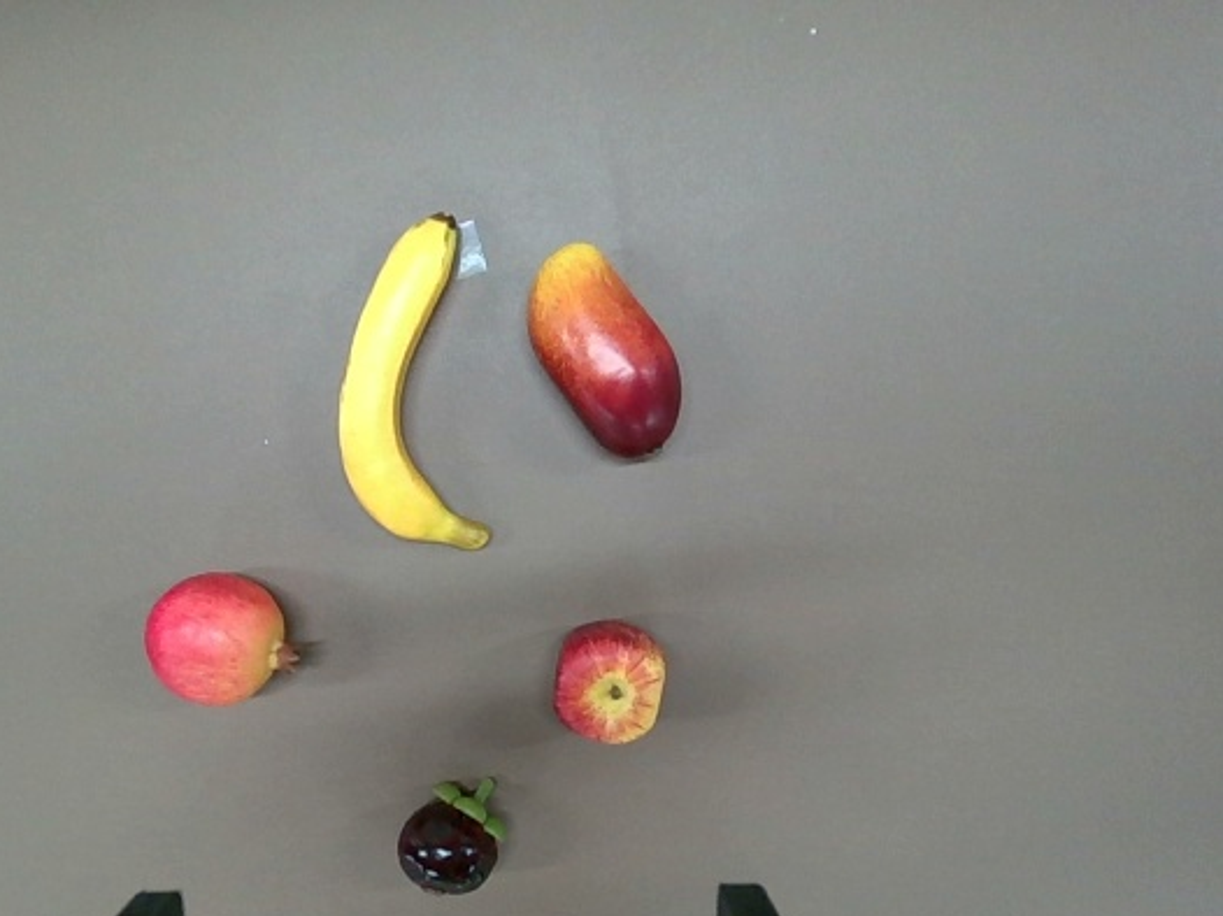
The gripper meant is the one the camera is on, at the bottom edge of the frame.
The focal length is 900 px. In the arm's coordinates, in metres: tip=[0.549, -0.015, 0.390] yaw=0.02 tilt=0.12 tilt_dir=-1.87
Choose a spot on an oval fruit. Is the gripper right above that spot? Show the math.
Oval fruit: at (596, 342)
Spot straight below the gripper: (520, 542)
Gap right in the image ≈ 0.043 m
Gap up in the image ≈ 0.115 m
Image right, in the arm's axes = (cos(yaw), sin(yaw)) = (cos(0.02), sin(0.02)) = (1.000, 0.020)
Image up, in the arm's axes = (-sin(yaw), cos(yaw)) = (-0.020, 1.000)
Move = gap right × image right + gap up × image up = 0.043 × (1.000, 0.020) + 0.115 × (-0.020, 1.000) = (0.041, 0.116) m
New position = tip + move = (0.549, -0.015) + (0.041, 0.116) = (0.590, 0.101) m
Distance to move = √(0.041² + 0.116²) = 0.123 m
Lined up (within 0.02 m)? 0.123 ≥ 0.02, so no
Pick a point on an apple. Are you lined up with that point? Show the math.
Apple: at (612, 663)
Spot straight below the gripper: (520, 542)
Gap right in the image ≈ 0.052 m
Gap up in the image ≈ -0.060 m
Image right, in the arm's axes = (cos(yaw), sin(yaw)) = (cos(0.02), sin(0.02)) = (1.000, 0.020)
Image up, in the arm's axes = (-sin(yaw), cos(yaw)) = (-0.020, 1.000)
Move = gap right × image right + gap up × image up = 0.052 × (1.000, 0.020) + (-0.060) × (-0.020, 1.000) = (0.053, -0.059) m
New position = tip + move = (0.549, -0.015) + (0.053, -0.059) = (0.602, -0.074) m
Distance to move = √(0.053² + (-0.059)²) = 0.079 m
Lined up (within 0.02 m)? 0.079 ≥ 0.02, so no
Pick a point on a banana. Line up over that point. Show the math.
Banana: at (384, 477)
Spot straight below the gripper: (520, 542)
Gap right in the image ≈ -0.075 m
Gap up in the image ≈ 0.045 m
Image right, in the arm's axes = (cos(yaw), sin(yaw)) = (cos(0.02), sin(0.02)) = (1.000, 0.020)
Image up, in the arm's axes = (-sin(yaw), cos(yaw)) = (-0.020, 1.000)
Move = gap right × image right + gap up × image up = -0.075 × (1.000, 0.020) + 0.045 × (-0.020, 1.000) = (-0.076, 0.043) m
New position = tip + move = (0.549, -0.015) + (-0.076, 0.043) = (0.473, 0.028) m
Distance to move = √((-0.076)² + 0.043²) = 0.087 m
Lined up before moving (within 0.02 m)? 0.087 ≥ 0.02, so no
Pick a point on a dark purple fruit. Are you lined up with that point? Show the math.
Dark purple fruit: at (447, 842)
Spot straight below the gripper: (520, 542)
Gap right in the image ≈ -0.046 m
Gap up in the image ≈ -0.174 m
Image right, in the arm's axes = (cos(yaw), sin(yaw)) = (cos(0.02), sin(0.02)) = (1.000, 0.020)
Image up, in the arm's axes = (-sin(yaw), cos(yaw)) = (-0.020, 1.000)
Move = gap right × image right + gap up × image up = -0.046 × (1.000, 0.020) + (-0.174) × (-0.020, 1.000) = (-0.043, -0.175) m
New position = tip + move = (0.549, -0.015) + (-0.043, -0.175) = (0.506, -0.190) m
Distance to move = √((-0.043)² + (-0.175)²) = 0.180 m
Lined up (within 0.02 m)? 0.180 ≥ 0.02, so no
